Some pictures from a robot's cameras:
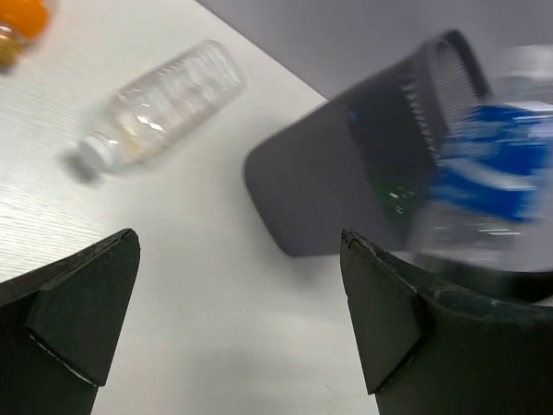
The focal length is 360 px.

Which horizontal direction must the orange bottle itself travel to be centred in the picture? Right
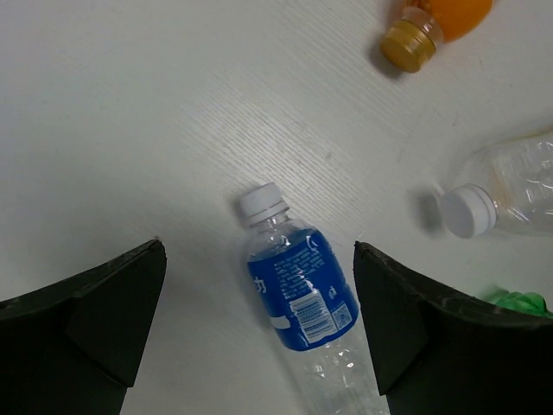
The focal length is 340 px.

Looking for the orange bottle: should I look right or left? Right
